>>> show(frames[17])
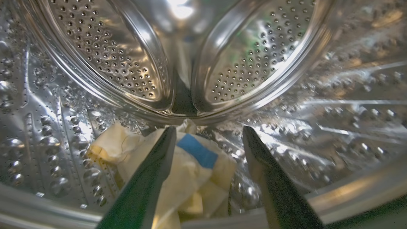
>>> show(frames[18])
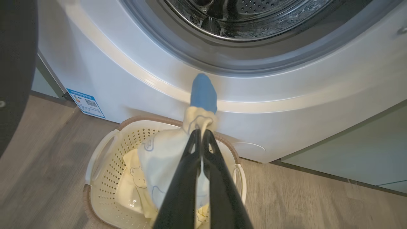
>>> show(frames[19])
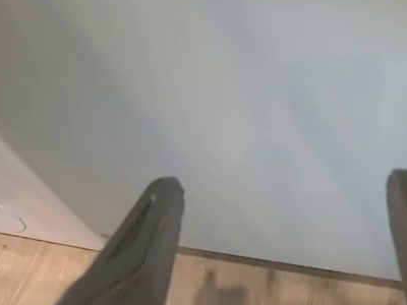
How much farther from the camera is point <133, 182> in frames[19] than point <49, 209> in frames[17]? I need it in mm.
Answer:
147
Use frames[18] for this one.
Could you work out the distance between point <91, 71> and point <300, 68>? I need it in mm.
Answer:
363
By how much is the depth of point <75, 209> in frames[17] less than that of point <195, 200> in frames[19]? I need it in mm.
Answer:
131
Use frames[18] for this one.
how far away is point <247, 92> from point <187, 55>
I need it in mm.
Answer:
126
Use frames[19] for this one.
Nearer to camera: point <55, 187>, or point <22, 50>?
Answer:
point <22, 50>
